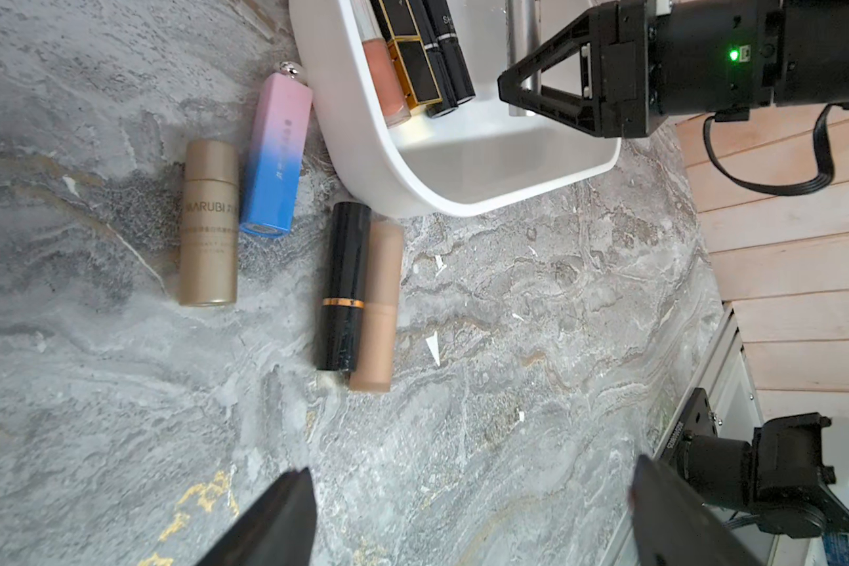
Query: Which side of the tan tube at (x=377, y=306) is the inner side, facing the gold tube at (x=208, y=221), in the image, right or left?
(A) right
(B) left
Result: B
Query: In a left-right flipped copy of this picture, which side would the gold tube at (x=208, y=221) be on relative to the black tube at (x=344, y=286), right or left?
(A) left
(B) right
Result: B
